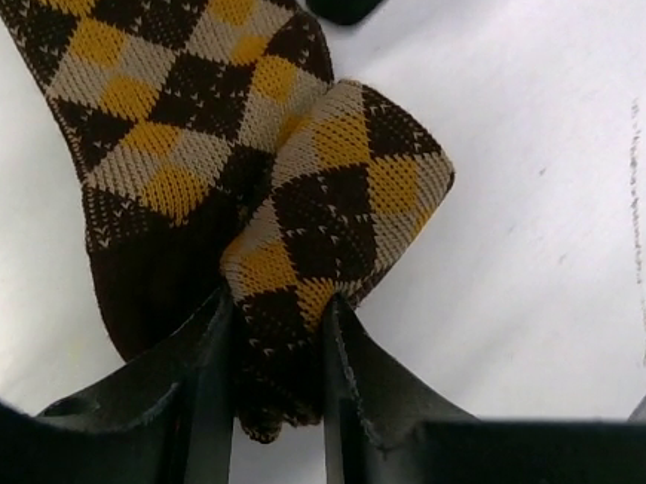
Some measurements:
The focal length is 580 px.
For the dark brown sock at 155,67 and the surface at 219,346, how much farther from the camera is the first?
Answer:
1.6 inches
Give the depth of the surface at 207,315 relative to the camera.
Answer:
4.7 inches
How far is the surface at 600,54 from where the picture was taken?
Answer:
8.7 inches
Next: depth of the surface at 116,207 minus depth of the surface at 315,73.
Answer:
-1.1 inches
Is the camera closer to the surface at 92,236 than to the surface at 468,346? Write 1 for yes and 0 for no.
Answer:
1
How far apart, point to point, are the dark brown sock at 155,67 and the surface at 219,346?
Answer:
3.2 inches
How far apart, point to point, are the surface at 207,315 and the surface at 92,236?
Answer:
1.4 inches
